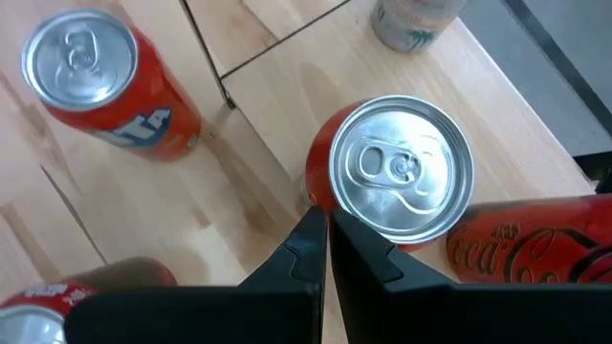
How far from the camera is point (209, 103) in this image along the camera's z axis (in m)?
0.28

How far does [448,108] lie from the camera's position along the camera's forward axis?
0.817 feet

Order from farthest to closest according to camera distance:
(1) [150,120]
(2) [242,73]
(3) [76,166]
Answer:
(3) [76,166] > (2) [242,73] > (1) [150,120]

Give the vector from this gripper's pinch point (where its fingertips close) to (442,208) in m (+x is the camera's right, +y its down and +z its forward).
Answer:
(0.047, -0.002, 0.020)

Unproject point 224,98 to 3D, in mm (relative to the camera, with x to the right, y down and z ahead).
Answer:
(-71, -63, 278)

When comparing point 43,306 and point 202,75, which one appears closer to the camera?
point 43,306

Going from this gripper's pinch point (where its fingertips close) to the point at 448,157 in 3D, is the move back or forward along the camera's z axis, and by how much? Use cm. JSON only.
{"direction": "forward", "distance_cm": 2.4}

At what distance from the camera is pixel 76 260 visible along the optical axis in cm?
25.0

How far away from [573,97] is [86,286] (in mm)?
1674

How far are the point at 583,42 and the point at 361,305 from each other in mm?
1795

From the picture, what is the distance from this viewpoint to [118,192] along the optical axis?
0.855 ft

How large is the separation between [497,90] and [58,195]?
37.6 centimetres

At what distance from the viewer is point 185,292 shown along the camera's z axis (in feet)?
0.11

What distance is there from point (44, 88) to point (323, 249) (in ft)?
0.53

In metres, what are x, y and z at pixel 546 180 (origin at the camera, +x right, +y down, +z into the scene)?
(0.197, 0.009, 0.249)

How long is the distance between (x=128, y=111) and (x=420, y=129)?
14.5cm

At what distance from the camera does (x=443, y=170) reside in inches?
5.22

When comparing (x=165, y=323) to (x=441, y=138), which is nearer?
(x=165, y=323)

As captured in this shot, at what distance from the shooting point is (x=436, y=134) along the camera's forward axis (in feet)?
0.44

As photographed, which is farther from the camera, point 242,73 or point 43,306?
point 242,73

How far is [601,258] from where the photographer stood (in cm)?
12.1

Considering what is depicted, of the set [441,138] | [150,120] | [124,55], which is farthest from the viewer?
[150,120]

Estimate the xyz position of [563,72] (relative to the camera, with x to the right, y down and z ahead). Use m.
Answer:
(1.075, -0.403, 1.271)

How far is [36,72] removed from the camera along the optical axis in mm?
150

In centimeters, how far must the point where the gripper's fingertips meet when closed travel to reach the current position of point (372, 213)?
2.3

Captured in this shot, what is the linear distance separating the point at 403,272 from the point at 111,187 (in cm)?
27.0

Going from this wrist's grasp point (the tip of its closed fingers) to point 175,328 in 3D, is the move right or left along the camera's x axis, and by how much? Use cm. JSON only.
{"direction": "left", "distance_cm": 2.5}
